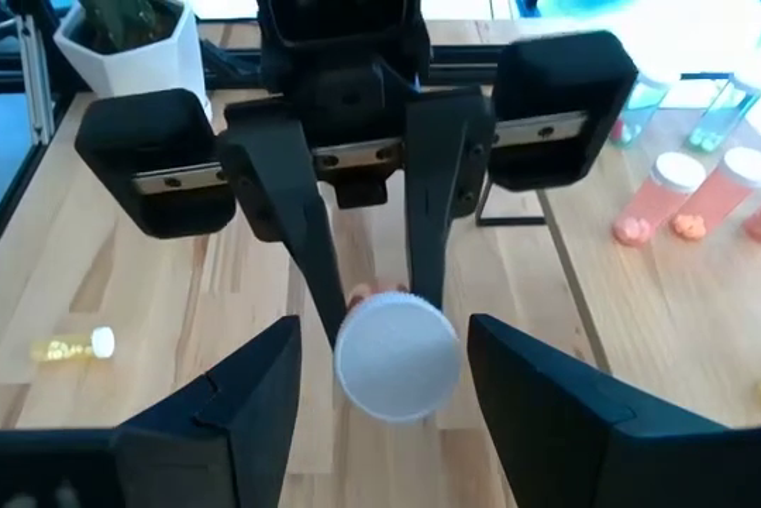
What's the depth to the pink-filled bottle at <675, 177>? 25.9 centimeters
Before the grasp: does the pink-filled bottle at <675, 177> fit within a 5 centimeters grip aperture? yes
